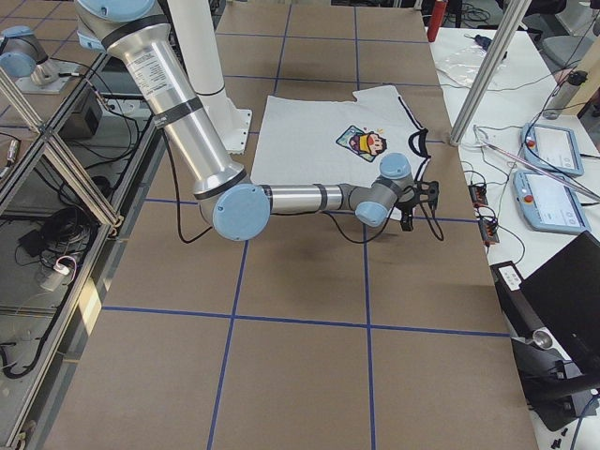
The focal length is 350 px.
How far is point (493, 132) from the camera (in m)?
1.646
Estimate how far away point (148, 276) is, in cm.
109.7
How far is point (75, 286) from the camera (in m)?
1.855
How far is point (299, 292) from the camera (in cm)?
106.6
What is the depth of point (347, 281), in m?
1.088
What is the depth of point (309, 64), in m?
1.787
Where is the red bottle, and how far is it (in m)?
(437, 15), 2.002 m
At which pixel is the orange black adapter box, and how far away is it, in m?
(477, 192), 1.384 m
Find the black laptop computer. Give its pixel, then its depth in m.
(562, 295), 0.882 m
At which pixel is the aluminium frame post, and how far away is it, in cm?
(509, 19), 102.8 cm
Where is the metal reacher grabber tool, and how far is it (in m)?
(481, 137), 1.621 m
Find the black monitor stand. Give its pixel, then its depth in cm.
(554, 387), 90.9 cm
